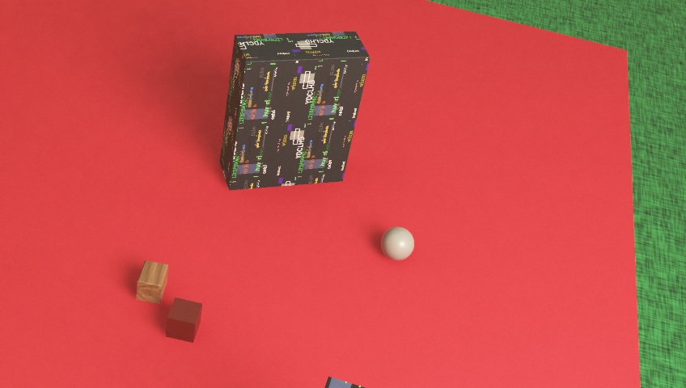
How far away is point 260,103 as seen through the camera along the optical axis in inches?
51.16

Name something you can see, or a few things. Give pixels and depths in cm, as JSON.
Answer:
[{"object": "ball", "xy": [397, 243], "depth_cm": 130.9}, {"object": "block", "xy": [152, 282], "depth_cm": 119.6}]

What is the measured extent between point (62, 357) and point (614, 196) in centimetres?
81.4

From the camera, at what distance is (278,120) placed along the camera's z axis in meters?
1.327

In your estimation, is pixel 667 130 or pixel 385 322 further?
pixel 667 130

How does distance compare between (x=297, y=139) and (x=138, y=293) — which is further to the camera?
(x=297, y=139)

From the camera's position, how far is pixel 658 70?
337.8 cm

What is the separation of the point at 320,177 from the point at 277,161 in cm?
7.5

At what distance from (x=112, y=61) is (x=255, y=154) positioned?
33.8 cm

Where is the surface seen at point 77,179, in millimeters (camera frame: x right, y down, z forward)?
(-343, -18, 1350)

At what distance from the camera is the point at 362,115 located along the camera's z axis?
1558mm

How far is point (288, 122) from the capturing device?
1.334m

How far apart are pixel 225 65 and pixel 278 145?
0.958 ft

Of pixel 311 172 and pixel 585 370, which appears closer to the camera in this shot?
pixel 585 370

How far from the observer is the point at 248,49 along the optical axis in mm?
1269

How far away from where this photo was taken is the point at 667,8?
3709 millimetres

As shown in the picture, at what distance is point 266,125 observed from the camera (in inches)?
52.24

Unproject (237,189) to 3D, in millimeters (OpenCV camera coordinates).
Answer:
(-140, -6, 1387)
